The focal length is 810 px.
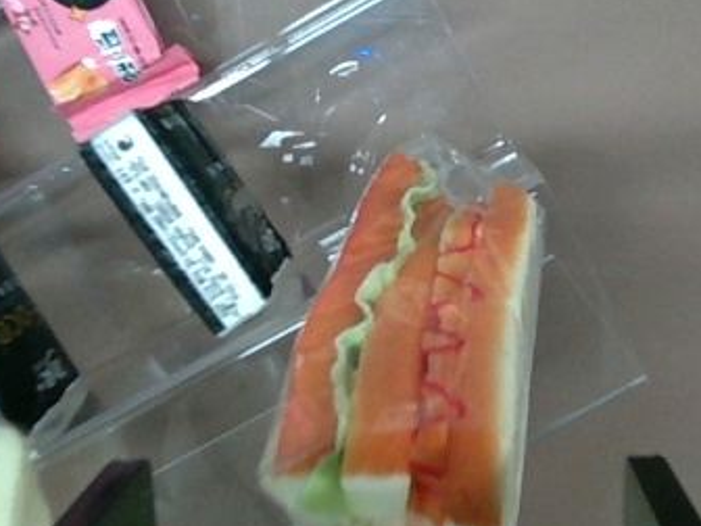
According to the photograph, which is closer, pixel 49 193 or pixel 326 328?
pixel 326 328

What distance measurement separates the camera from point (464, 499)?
5.97 inches

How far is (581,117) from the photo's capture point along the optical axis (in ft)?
1.260

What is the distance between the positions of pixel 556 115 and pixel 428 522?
27.4 cm

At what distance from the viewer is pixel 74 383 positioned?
1.052 ft

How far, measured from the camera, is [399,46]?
379 millimetres

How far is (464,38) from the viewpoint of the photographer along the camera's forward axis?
0.377 m

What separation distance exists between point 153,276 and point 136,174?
0.165m

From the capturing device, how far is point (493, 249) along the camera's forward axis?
206mm

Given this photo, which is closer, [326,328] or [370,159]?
[326,328]

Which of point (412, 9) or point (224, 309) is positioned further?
point (412, 9)

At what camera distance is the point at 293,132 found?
393mm

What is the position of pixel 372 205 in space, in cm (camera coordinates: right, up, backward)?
(0.6, 1.6, -22.3)

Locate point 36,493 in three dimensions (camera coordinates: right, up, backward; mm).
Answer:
(-91, -67, -253)

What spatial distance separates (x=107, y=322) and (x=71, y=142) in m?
0.091

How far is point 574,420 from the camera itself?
0.425 metres
